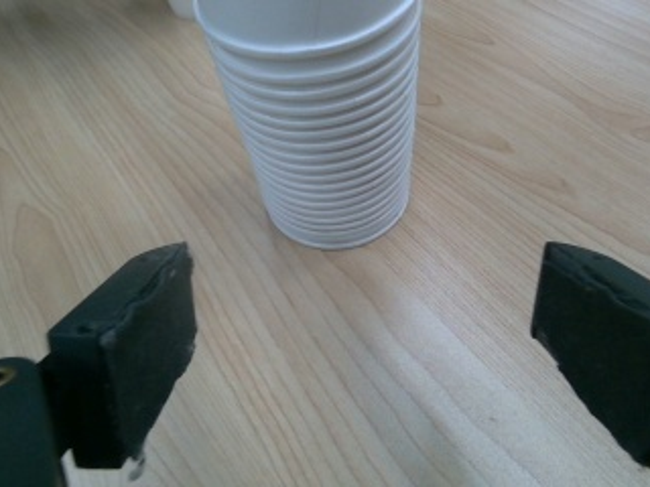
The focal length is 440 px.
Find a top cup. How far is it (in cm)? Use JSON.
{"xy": [271, 29], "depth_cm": 12.0}
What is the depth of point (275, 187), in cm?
18.4
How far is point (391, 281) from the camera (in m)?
0.195
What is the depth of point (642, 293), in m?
0.070
